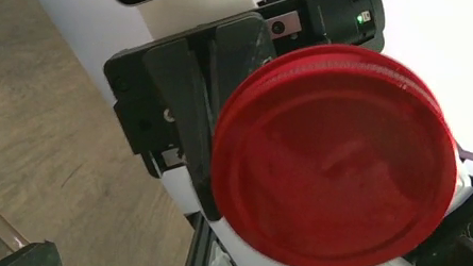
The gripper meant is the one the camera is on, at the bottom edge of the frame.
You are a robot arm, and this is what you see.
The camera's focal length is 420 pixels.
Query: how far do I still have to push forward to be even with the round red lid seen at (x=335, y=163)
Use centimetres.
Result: 1.8
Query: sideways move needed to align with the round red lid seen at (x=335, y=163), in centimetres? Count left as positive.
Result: -2.0
